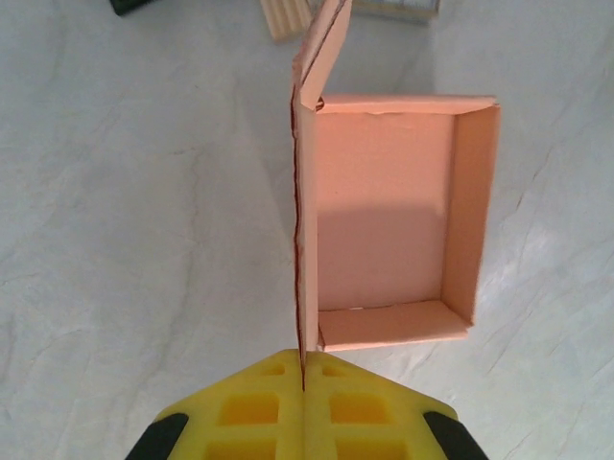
From the look of it, pixel x=498, y=270 is 28.5 centimeters from the camera.
From the look of it, pixel x=209, y=278 is 29.0 centimeters from the camera.
From the look of it, pixel x=281, y=142 is 27.6 centimeters from the camera.
From the look of it, pixel x=429, y=268 is 27.4 centimeters from the camera.
From the look of it, pixel x=450, y=187 is 26.2 centimeters from the camera.
